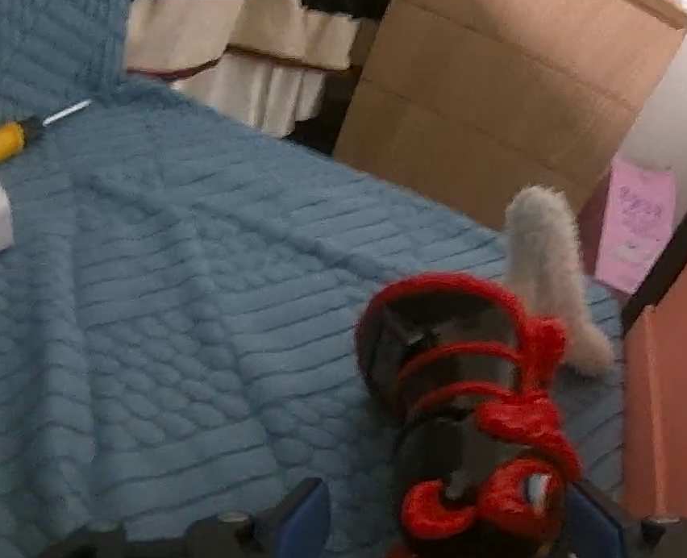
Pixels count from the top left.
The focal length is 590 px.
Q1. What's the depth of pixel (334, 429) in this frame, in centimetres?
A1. The range from the camera to pixel (334, 429) is 22 centimetres.

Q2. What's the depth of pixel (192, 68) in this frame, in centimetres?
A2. The range from the camera to pixel (192, 68) is 54 centimetres.

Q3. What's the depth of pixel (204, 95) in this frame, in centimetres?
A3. The range from the camera to pixel (204, 95) is 63 centimetres.

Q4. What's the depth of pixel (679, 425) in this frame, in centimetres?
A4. The range from the camera to pixel (679, 425) is 21 centimetres.

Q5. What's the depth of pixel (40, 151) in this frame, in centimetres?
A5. The range from the camera to pixel (40, 151) is 31 centimetres.

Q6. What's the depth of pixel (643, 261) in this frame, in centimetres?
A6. The range from the camera to pixel (643, 261) is 106 centimetres.

